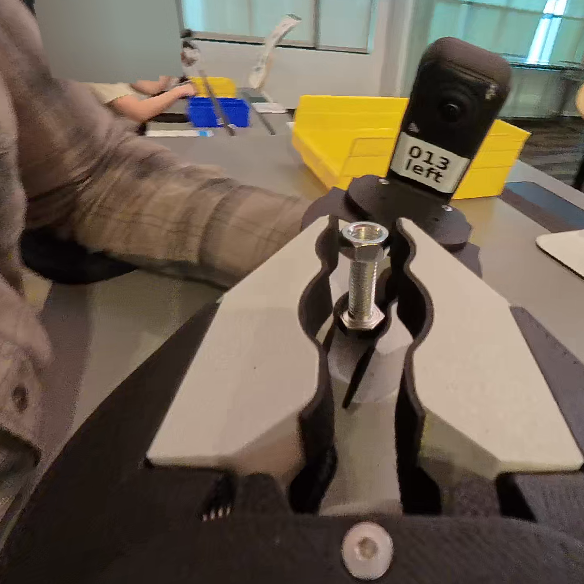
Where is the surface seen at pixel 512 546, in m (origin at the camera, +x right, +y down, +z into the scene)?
(0.027, 0.031, 0.048)

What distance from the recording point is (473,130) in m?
0.189

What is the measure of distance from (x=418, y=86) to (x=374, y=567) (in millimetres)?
197

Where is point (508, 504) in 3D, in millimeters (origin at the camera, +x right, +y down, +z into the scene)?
(33, 32, 59)

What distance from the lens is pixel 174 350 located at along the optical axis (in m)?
0.088

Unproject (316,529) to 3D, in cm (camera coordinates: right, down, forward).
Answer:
(0.4, 2.9, 5.4)

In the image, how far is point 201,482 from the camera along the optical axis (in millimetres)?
66

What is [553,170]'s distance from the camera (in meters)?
4.005

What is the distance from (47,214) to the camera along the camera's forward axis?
0.383 metres

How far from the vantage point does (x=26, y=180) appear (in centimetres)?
35.4

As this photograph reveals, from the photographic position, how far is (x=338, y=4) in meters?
4.719

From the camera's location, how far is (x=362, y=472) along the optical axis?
0.828 feet

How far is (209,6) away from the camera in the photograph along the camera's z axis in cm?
456.8
